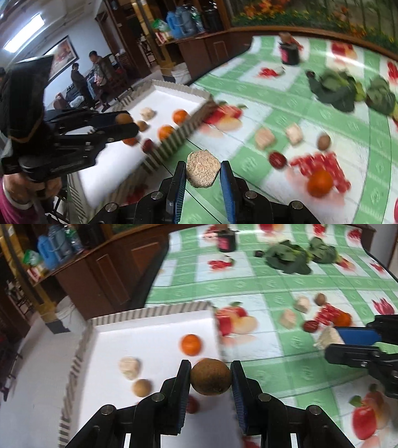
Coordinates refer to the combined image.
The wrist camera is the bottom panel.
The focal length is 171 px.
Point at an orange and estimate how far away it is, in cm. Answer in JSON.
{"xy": [191, 344], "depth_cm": 22.9}
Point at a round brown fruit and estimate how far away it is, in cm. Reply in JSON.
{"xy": [210, 376], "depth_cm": 10.6}
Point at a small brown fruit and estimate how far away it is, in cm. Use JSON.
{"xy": [140, 386], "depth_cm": 19.0}
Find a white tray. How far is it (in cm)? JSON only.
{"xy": [157, 327], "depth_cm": 27.9}
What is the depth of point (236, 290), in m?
0.333
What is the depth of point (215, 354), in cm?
23.8
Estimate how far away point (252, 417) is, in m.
0.072
